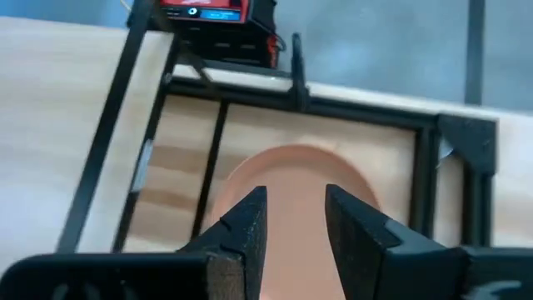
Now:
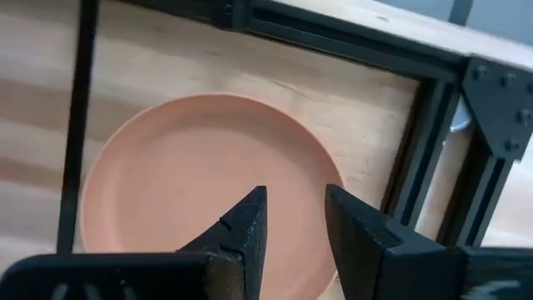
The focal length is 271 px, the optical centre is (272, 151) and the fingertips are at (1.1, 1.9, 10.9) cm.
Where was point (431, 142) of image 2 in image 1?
[430, 167]
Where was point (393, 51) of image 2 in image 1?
[393, 115]
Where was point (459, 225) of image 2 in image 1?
[470, 230]
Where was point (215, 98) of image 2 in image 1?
[288, 148]
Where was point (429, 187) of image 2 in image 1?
[437, 199]
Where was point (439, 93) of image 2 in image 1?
[426, 135]
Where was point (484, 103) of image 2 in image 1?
[457, 139]
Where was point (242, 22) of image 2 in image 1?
[305, 107]
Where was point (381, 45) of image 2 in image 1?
[385, 111]
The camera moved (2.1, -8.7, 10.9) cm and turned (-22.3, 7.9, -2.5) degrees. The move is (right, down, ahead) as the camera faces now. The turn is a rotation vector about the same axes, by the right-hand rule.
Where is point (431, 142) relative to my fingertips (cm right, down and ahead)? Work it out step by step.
In image 1: (430, 167)
Lens distortion: small
Without the rotation = (430, 167) rotated by (22.3, -7.9, 2.5) degrees = (391, 67)
Disparity in y = 67 − 142 = -75 px
Pixels from centre = 67 − 151 = -84 px
Depth = (focal length × move down − pixels from centre × move ahead) ÷ disparity = (271 × (-8.7) − (-84) × 10.9) ÷ (-75) = (-2357.7 − (-915.6)) ÷ (-75) = -1442.1 ÷ (-75) = 19.2 cm
Right of the camera = (x − centre x) × depth ÷ focal length = (431 − 272) × 19.2 ÷ 271 = 11.3 cm
Down from the camera = (y − centre y) × depth ÷ focal length = (142 − 151) × 19.2 ÷ 271 = -0.6 cm
From the fingertips = (right, down, depth) − fingertips = (11.3, -0.6, 19.2) − (1.1, 1.9, 10.9) = (10.2, -2.5, 8.3) cm
Between the fingers? no
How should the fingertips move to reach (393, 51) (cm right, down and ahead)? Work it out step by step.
In image 1: (393, 115)
Lens distortion: small
Without the rotation = (393, 115) rotated by (22.3, -7.9, 2.5) degrees = (367, 6)
Disparity in y = 6 − 51 = -45 px
Pixels from centre = 6 − 151 = -145 px
Depth = (focal length × move down − pixels from centre × move ahead) ÷ disparity = (271 × (-8.7) − (-145) × 10.9) ÷ (-45) = (-2357.7 − (-1580.5)) ÷ (-45) = -777.2 ÷ (-45) = 17.3 cm
Right of the camera = (x − centre x) × depth ÷ focal length = (393 − 272) × 17.3 ÷ 271 = 7.7 cm
Down from the camera = (y − centre y) × depth ÷ focal length = (51 − 151) × 17.3 ÷ 271 = -6.4 cm
From the fingertips = (right, down, depth) − fingertips = (7.7, -6.4, 17.3) − (1.1, 1.9, 10.9) = (6.6, -8.3, 6.4) cm
Between the fingers? no
